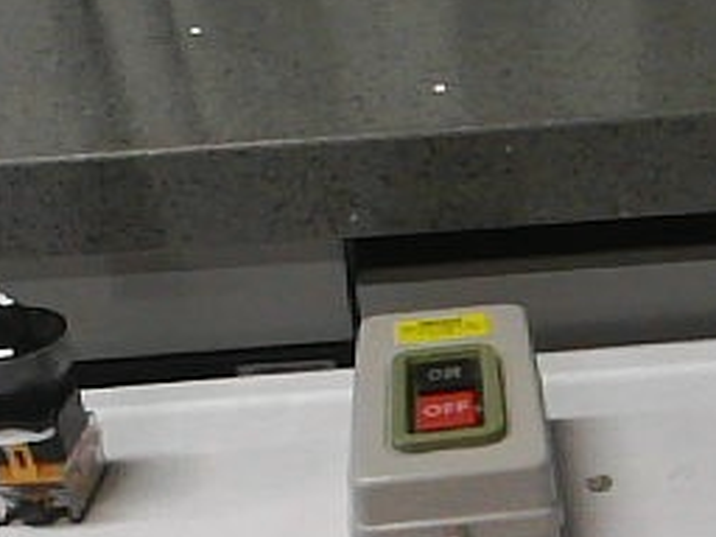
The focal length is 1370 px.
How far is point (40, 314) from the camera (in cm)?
44.1
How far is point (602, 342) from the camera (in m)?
0.537
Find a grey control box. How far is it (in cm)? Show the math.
Location: (457, 507)
Endpoints: (350, 470), (549, 442)
Span in pixels = √((549 - 350)² + (470 - 442)²) = 201 px
Real span ≈ 5.6 cm
Depth = focal length · real span / span in pixels = 1370 · 5.6 / 201 = 38.2 cm
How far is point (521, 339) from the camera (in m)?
0.437
